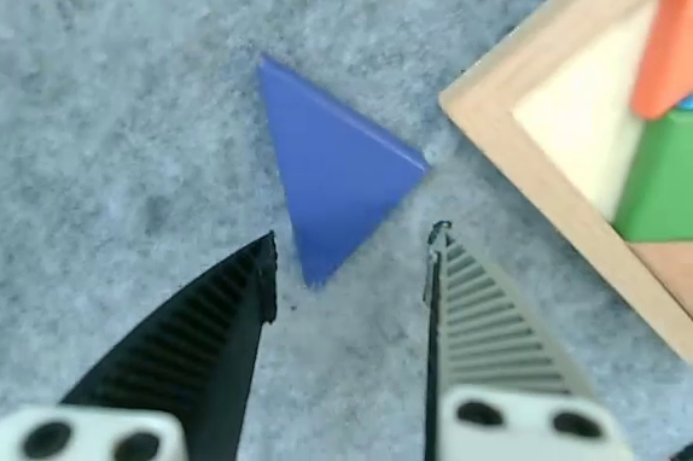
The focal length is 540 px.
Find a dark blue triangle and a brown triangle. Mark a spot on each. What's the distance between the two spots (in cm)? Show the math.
Dark blue triangle: pixel (348, 170), depth ≈ 12.3 cm
Brown triangle: pixel (670, 258), depth ≈ 13.8 cm
Difference in the image plane ≈ 8.5 cm
Depth difference = 13.8 − 12.3 = 1.5 cm
Total distance = √(difference in the image plane² + depth difference²) = √(8.5² + 1.5²) = 8.6 cm
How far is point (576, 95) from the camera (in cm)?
12.3
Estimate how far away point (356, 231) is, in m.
0.131
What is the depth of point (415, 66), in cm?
12.1
